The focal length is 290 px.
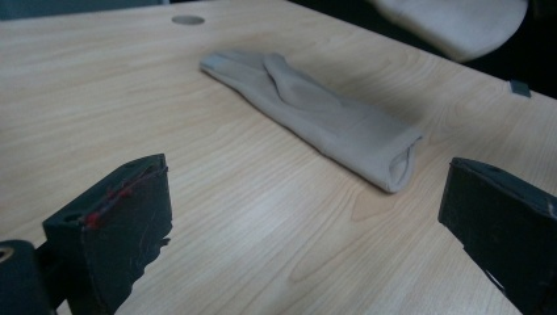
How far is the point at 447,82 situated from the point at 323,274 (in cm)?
33.1

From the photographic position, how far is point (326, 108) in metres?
0.276

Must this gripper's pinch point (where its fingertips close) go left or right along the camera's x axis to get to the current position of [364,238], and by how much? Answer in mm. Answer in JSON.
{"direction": "right", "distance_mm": 43}

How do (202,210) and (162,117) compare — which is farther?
(162,117)

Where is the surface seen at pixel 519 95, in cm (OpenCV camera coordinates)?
(30.7, -8.0, 36.0)

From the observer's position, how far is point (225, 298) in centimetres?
13.8

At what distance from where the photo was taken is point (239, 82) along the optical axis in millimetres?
291

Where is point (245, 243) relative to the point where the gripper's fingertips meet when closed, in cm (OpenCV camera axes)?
(-2.9, 4.1, 4.9)

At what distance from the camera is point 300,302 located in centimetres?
14.0

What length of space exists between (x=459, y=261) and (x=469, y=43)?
0.138 meters

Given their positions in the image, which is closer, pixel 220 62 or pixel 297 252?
pixel 297 252

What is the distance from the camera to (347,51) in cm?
40.9

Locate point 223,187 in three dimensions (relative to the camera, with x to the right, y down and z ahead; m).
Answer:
(-0.037, 0.020, 0.192)

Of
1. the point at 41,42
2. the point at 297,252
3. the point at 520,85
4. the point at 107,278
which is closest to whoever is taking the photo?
the point at 107,278

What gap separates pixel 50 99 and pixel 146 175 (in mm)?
244

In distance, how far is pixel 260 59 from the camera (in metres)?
0.321

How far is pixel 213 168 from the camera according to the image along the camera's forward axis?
20.4 cm

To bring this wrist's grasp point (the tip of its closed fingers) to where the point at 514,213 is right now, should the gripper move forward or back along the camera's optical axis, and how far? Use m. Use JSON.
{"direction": "back", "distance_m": 0.047}

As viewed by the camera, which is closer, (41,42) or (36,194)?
(36,194)

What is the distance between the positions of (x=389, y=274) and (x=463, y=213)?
90 millimetres

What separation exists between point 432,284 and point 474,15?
174mm

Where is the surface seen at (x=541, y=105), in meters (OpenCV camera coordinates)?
(0.319, -0.063, 0.343)

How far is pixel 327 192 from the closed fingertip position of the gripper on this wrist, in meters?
0.090

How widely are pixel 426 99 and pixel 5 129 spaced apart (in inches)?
15.43

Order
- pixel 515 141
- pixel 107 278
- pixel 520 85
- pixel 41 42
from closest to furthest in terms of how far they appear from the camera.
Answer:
1. pixel 107 278
2. pixel 515 141
3. pixel 41 42
4. pixel 520 85

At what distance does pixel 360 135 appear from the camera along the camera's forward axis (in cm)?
25.0

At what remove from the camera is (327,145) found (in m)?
0.233
